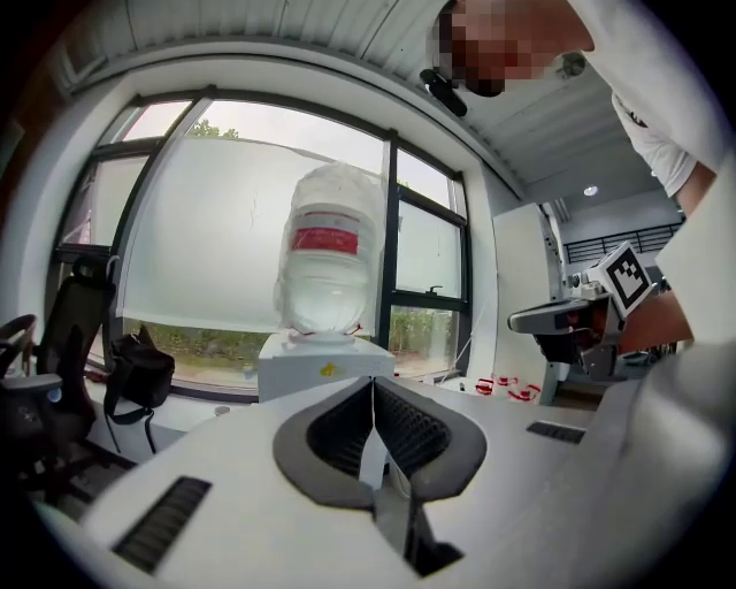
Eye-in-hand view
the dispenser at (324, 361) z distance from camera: 31.7 cm
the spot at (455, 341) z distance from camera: 152.7 cm
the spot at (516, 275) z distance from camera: 112.3 cm
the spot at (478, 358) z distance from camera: 133.6 cm
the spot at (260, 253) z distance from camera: 84.7 cm
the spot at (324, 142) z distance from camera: 103.7 cm
